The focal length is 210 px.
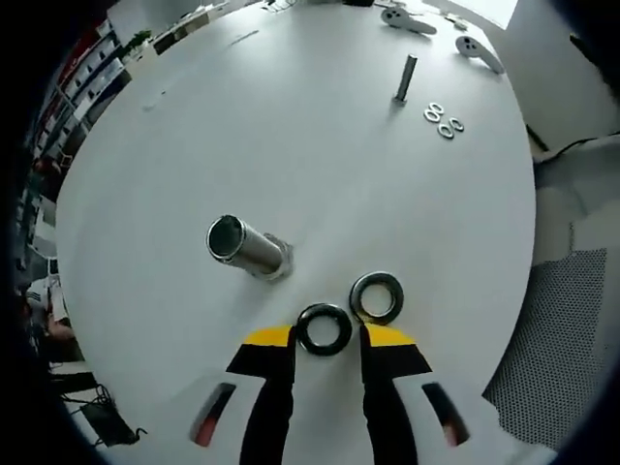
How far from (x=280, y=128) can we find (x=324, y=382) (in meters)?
0.205

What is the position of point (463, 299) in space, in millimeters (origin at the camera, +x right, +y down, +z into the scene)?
(101, 47, 122)

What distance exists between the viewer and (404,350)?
7.2cm

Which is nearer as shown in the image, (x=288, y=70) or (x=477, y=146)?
(x=477, y=146)

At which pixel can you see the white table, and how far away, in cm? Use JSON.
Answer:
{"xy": [319, 165], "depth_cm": 15.2}

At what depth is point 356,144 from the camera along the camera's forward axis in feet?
0.514

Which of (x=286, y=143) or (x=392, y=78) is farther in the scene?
(x=392, y=78)

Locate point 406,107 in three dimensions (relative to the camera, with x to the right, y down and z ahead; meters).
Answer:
(0.083, -0.133, 0.171)

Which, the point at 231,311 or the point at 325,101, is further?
the point at 325,101

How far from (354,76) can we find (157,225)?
10.41 inches

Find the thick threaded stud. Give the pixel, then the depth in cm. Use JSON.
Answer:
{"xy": [247, 250], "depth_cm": 7.5}

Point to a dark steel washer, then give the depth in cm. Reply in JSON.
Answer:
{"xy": [325, 329], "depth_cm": 12.1}

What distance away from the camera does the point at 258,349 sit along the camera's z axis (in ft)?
0.249

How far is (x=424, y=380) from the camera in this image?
0.053 metres

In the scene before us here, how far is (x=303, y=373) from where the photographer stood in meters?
0.113

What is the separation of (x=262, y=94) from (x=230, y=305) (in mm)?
213

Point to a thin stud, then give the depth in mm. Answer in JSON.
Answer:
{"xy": [405, 77], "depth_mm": 140}

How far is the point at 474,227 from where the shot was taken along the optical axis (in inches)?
5.37

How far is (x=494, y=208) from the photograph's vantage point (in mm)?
140

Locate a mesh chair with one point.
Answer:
(542, 329)

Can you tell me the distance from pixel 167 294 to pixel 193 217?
2.76 inches

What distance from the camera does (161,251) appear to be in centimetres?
13.7
